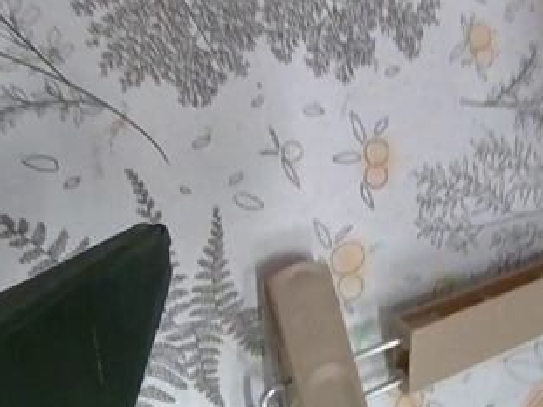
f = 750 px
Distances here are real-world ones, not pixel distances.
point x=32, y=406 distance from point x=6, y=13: 12.8 cm.
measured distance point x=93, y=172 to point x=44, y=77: 2.8 cm.
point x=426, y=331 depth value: 25.2 cm.
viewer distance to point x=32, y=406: 10.6 cm.
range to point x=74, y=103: 21.2 cm.
